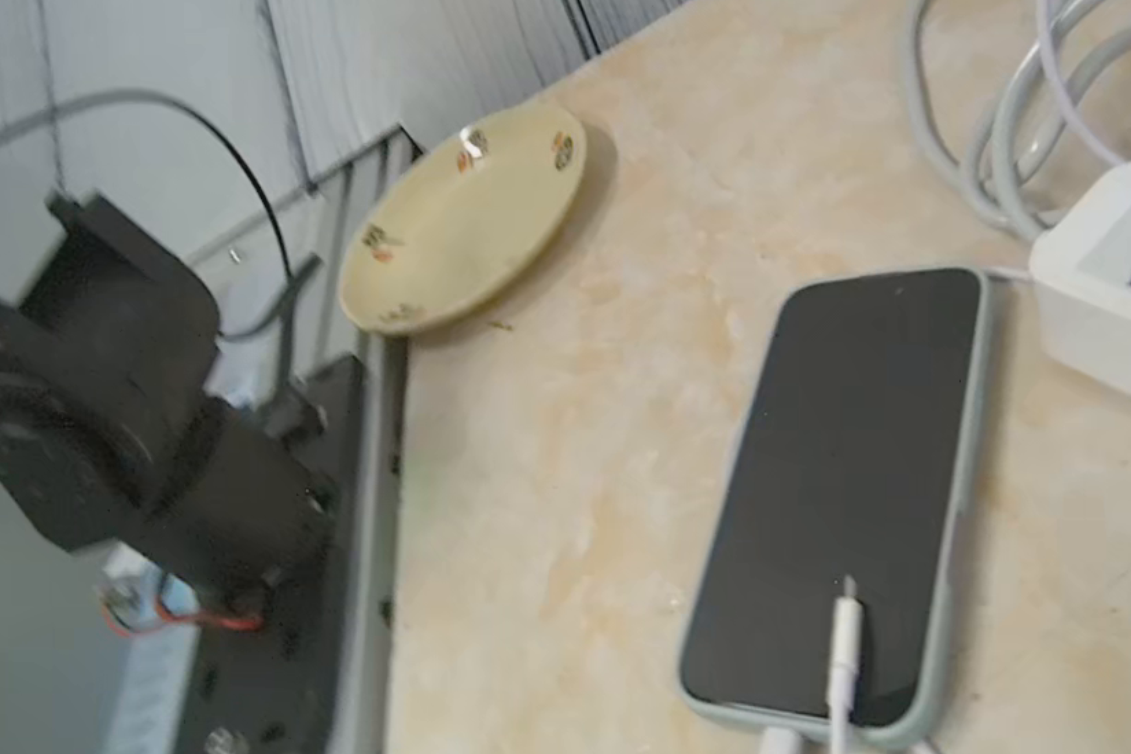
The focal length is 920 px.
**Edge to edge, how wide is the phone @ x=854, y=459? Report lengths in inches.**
It's about 2.8 in across.

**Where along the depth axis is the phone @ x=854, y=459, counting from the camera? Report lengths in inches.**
The camera is 10.5 in from the phone @ x=854, y=459.

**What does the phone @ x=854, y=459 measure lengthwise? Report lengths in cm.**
Probably 13.7 cm.

